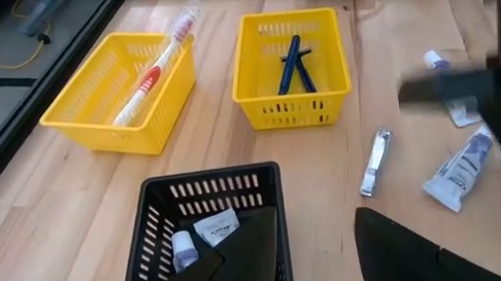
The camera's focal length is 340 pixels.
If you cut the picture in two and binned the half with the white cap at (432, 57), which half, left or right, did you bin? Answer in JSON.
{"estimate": "right"}
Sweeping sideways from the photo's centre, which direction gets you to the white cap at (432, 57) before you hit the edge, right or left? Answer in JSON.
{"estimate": "right"}
